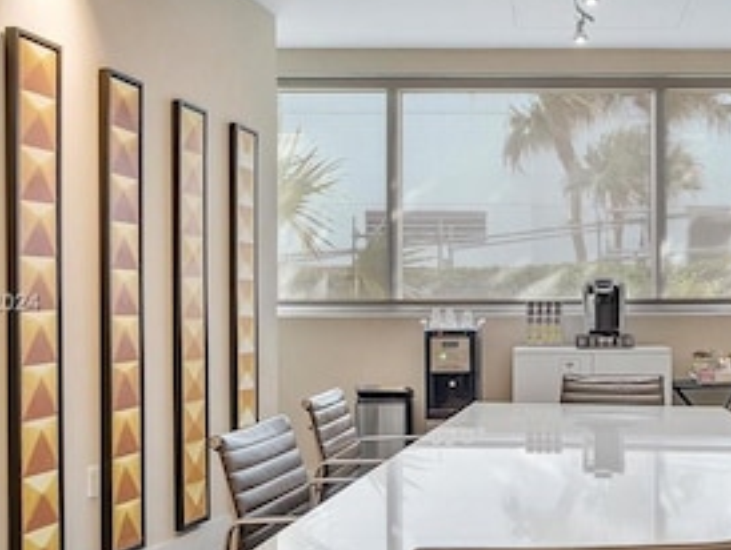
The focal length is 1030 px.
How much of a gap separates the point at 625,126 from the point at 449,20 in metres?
1.41

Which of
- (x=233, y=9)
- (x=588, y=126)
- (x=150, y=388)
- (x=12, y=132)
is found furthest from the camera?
(x=588, y=126)

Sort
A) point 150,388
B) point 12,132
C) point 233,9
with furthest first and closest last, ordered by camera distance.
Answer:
point 233,9 → point 150,388 → point 12,132

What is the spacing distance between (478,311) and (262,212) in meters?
1.56

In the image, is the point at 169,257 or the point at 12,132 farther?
the point at 169,257

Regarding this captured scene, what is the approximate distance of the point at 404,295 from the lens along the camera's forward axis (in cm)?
654

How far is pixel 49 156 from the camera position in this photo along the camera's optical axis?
3749 millimetres

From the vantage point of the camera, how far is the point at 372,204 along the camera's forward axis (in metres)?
6.60

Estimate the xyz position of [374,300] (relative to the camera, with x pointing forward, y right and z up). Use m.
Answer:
(6.55, 0.07, -0.16)

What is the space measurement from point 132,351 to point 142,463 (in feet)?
1.53

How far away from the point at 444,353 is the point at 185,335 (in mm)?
1814

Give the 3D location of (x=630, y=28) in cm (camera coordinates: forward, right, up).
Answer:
(564, 148, 138)

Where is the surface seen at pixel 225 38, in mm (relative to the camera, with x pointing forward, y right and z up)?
(5169, -643, 1125)

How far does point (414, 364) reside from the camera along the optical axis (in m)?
6.44

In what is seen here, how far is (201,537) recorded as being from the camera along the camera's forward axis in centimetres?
485

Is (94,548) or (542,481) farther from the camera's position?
(94,548)

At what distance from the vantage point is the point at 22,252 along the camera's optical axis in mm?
3592

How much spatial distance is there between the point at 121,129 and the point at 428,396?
2.56m

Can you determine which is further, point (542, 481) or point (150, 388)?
point (150, 388)

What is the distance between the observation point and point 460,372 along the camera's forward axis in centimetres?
595

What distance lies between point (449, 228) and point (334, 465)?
11.4ft

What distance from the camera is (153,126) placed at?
454cm

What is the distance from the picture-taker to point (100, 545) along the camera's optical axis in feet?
13.3
